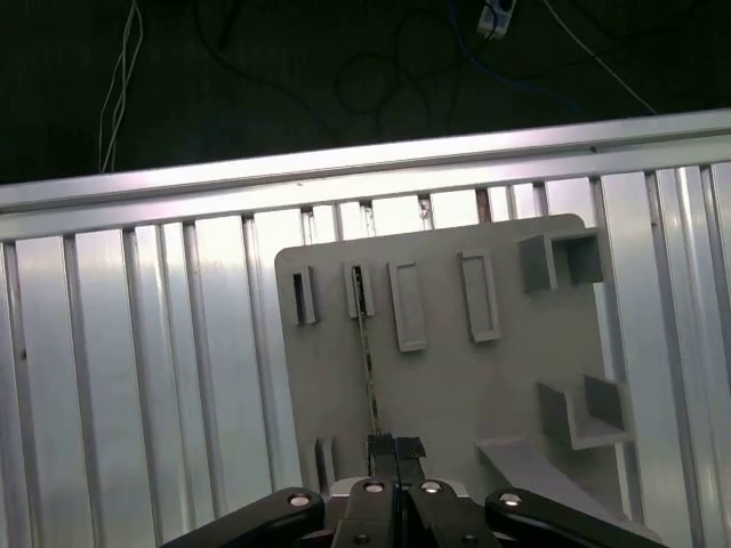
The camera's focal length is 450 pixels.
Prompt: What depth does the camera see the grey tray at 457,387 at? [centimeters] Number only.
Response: 29.5

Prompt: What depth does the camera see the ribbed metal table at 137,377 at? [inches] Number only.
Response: 11.8

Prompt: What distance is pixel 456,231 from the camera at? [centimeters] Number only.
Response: 29.9

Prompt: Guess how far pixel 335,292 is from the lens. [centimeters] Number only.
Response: 29.6

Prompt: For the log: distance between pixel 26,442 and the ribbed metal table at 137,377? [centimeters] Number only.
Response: 8.4

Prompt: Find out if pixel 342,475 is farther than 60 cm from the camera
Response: no

